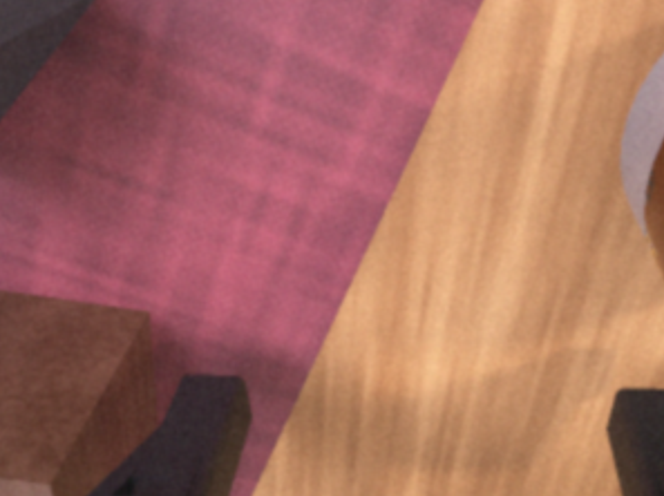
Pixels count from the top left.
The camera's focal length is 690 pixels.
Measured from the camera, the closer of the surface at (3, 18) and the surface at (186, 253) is the surface at (3, 18).
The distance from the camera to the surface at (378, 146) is 0.102 m.
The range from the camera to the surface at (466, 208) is 0.106 m.
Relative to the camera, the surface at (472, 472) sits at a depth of 0.138 m.
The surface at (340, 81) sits 0.098 m from the camera.
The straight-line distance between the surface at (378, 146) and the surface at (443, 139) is 0.010 m.
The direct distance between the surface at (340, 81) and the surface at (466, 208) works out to 0.027 m.
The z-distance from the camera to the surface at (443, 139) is 0.101 m.
